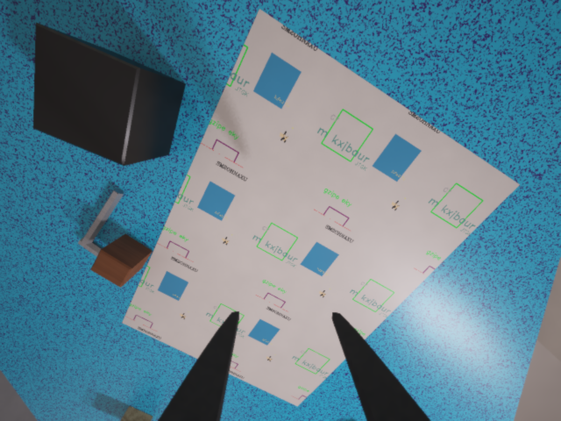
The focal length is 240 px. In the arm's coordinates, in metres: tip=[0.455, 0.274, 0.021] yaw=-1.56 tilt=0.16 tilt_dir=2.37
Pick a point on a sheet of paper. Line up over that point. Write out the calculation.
Sheet of paper: pixel (305, 215)
Spot straight below the gripper: (291, 245)
Error right in the image ≈ 0.010 m
Error up in the image ≈ 0.028 m
Image right, in the arm's axes = (cos(yaw), sin(yaw)) = (cos(-1.56), sin(-1.56)) = (0.011, -1.000)
Image up, in the arm's axes = (-sin(yaw), cos(yaw)) = (1.000, 0.011)
Move = error right · image right + error up · image up = 0.010 · (0.011, -1.000) + 0.028 · (1.000, 0.011) = (0.028, -0.010) m
Target = tip + move = (0.455, 0.274) + (0.028, -0.010) = (0.483, 0.264) m
Distance to move = √(0.028² + (-0.010)²) = 0.030 m
Lined up before moving (within 0.02 m)? 0.030 ≥ 0.02, so no
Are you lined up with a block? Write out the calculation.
Block: pixel (121, 260)
Spot straight below the gripper: (291, 245)
Error right in the image ≈ -0.129 m
Error up in the image ≈ -0.009 m
Image right, in the arm's axes = (cos(yaw), sin(yaw)) = (cos(-1.56), sin(-1.56)) = (0.011, -1.000)
Image up, in the arm's axes = (-sin(yaw), cos(yaw)) = (1.000, 0.011)
Move = error right · image right + error up · image up = -0.129 · (0.011, -1.000) + (-0.009) · (1.000, 0.011) = (-0.010, 0.129) m
Target = tip + move = (0.455, 0.274) + (-0.010, 0.129) = (0.445, 0.403) m
Distance to move = √((-0.010)² + 0.129²) = 0.129 m
Lined up (within 0.02 m)? 0.129 ≥ 0.02, so no
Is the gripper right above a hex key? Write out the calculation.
Hex key: pixel (100, 222)
Spot straight below the gripper: (291, 245)
Error right in the image ≈ -0.158 m
Error up in the image ≈ 0.013 m
Image right, in the arm's axes = (cos(yaw), sin(yaw)) = (cos(-1.56), sin(-1.56)) = (0.011, -1.000)
Image up, in the arm's axes = (-sin(yaw), cos(yaw)) = (1.000, 0.011)
Move = error right · image right + error up · image up = -0.158 · (0.011, -1.000) + 0.013 · (1.000, 0.011) = (0.011, 0.158) m
Target = tip + move = (0.455, 0.274) + (0.011, 0.158) = (0.466, 0.432) m
Distance to move = √(0.011² + 0.158²) = 0.158 m
Lined up (within 0.02 m)? 0.158 ≥ 0.02, so no
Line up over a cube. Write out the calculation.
Cube: pixel (102, 99)
Spot straight below the gripper: (291, 245)
Error right in the image ≈ -0.099 m
Error up in the image ≈ 0.103 m
Image right, in the arm's axes = (cos(yaw), sin(yaw)) = (cos(-1.56), sin(-1.56)) = (0.011, -1.000)
Image up, in the arm's axes = (-sin(yaw), cos(yaw)) = (1.000, 0.011)
Move = error right · image right + error up · image up = -0.099 · (0.011, -1.000) + 0.103 · (1.000, 0.011) = (0.102, 0.100) m
Target = tip + move = (0.455, 0.274) + (0.102, 0.100) = (0.557, 0.374) m
Distance to move = √(0.102² + 0.100²) = 0.143 m
Lined up before moving (within 0.02 m)? 0.143 ≥ 0.02, so no
